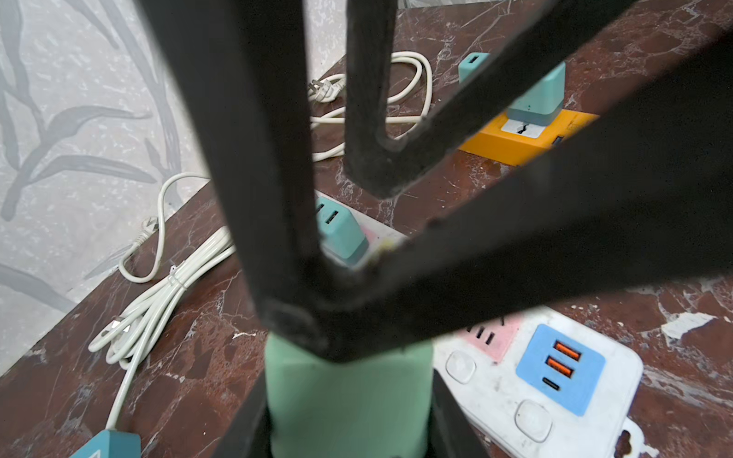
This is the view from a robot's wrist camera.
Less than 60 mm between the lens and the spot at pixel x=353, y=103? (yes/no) no
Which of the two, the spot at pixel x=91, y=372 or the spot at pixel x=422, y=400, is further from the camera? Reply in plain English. Of the spot at pixel x=91, y=372 and the spot at pixel x=422, y=400, the more distant from the viewpoint is the spot at pixel x=91, y=372.
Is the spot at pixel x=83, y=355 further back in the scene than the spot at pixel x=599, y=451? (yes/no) yes
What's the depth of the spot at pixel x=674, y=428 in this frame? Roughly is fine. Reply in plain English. The spot at pixel x=674, y=428 has a depth from the camera of 176 mm.
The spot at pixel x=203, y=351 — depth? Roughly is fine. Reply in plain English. From the lens, the spot at pixel x=203, y=351 is about 311 mm away.
